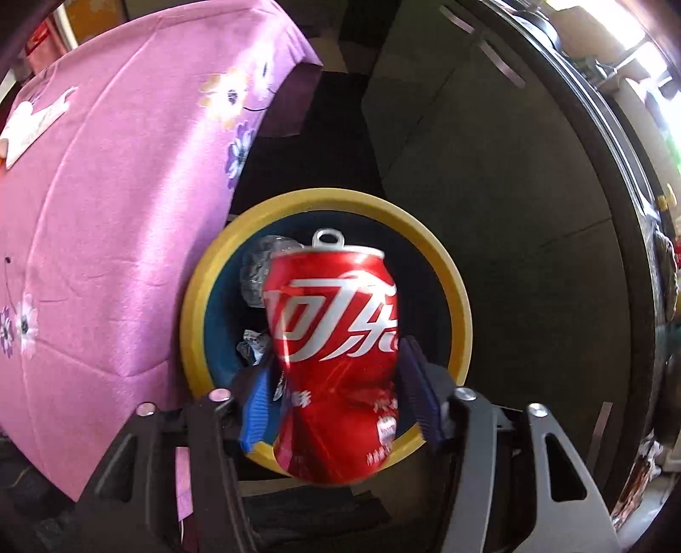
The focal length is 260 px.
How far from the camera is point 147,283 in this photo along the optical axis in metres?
0.13

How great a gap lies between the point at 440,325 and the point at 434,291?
0.101ft

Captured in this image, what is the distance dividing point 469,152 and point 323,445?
523 millimetres

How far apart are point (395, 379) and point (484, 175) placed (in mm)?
440

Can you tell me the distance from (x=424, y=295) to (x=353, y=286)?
143 millimetres

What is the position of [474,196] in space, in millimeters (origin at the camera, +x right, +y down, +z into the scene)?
(259, -162, 434)

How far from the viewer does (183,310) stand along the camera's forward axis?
0.16 m

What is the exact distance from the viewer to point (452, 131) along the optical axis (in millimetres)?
445

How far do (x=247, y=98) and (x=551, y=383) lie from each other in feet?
1.75

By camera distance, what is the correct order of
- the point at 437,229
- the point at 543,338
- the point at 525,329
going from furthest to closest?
1. the point at 437,229
2. the point at 525,329
3. the point at 543,338

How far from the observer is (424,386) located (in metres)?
0.08

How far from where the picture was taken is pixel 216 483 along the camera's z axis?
1.57 inches

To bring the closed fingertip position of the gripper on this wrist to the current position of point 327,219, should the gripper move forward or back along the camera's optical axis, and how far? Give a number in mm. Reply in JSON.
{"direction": "forward", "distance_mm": 82}

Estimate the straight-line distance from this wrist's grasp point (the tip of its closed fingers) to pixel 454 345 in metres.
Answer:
0.12

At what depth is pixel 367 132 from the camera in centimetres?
94.0

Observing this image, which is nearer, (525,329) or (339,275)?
(339,275)

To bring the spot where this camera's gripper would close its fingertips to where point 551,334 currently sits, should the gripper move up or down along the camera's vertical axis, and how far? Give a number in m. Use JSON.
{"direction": "down", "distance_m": 0.043}

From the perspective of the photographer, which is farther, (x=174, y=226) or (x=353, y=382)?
(x=174, y=226)

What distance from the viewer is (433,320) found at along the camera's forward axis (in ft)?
0.73

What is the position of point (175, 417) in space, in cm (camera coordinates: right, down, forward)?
(-5.2, 4.3, 6.3)

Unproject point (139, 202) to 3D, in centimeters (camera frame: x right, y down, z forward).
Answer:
(-12.6, -5.0, 12.5)

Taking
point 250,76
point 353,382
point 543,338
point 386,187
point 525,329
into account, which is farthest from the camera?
point 386,187

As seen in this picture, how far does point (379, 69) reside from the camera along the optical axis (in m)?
0.70

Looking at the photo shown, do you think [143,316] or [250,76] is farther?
[250,76]

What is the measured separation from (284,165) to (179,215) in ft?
2.62

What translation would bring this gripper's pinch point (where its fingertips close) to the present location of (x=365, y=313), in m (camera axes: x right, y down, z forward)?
(0.010, -0.023, -0.022)

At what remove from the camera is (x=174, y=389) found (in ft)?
0.55
